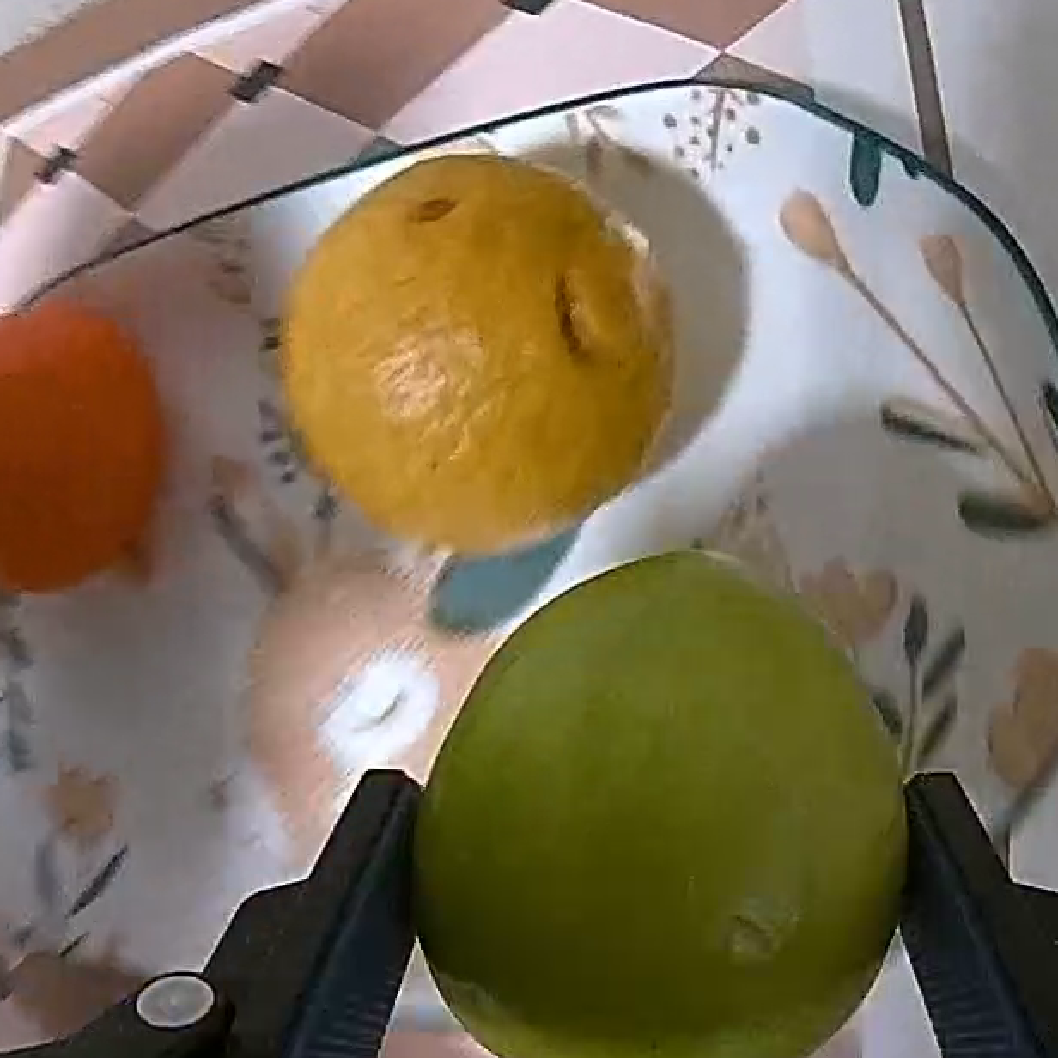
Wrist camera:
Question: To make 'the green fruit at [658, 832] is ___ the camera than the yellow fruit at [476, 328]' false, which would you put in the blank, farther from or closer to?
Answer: farther from

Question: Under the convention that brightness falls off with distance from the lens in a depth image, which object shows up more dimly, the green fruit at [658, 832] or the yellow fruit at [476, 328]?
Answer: the yellow fruit

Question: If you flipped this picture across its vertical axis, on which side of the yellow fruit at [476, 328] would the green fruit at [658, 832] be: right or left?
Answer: left

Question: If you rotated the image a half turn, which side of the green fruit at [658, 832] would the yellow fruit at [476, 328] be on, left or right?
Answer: right

